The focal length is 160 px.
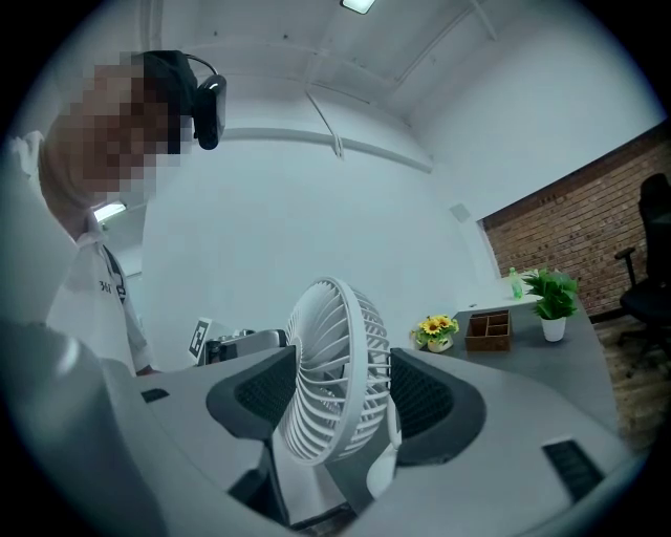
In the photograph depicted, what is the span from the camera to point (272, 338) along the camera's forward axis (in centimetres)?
15.0

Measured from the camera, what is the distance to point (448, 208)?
152.7 centimetres

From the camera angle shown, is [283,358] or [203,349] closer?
[283,358]

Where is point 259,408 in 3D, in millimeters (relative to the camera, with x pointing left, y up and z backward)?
(42, -74, -66)

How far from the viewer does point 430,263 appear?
3.408 feet

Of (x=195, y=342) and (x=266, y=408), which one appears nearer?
(x=266, y=408)

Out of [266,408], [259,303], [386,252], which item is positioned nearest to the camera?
[266,408]

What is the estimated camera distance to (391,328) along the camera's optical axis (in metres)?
0.75

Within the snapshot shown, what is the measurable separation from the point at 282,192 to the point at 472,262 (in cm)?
195.9

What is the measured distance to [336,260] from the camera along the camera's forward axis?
72.1 centimetres

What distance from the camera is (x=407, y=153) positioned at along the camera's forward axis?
1312 millimetres

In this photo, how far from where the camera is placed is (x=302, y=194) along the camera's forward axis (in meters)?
0.74

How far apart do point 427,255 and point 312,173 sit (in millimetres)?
929

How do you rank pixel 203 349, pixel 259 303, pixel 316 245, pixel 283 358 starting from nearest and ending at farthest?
pixel 283 358
pixel 203 349
pixel 259 303
pixel 316 245

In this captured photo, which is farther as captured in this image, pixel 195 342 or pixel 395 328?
pixel 395 328

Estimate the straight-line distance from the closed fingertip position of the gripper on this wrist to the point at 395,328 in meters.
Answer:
0.76

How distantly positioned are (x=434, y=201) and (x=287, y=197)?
144.5 centimetres

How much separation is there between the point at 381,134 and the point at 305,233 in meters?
1.38

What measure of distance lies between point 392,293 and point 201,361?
0.81 meters

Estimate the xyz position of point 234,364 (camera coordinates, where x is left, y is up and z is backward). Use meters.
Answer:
(0.057, -0.052, -0.073)

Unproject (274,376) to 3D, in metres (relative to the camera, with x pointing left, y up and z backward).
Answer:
(0.037, -0.063, -0.083)

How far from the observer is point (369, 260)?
80.1cm

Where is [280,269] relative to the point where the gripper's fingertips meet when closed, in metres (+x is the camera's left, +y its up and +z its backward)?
(0.213, 0.065, -0.503)

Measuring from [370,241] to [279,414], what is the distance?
0.83 meters

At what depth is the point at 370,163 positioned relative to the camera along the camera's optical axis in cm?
107.1

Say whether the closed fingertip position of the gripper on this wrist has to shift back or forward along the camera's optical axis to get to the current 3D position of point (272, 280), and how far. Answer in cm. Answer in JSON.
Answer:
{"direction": "forward", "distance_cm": 47.9}

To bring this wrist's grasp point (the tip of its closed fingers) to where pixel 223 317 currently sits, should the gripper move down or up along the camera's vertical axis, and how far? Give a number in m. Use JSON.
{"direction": "down", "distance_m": 0.106}
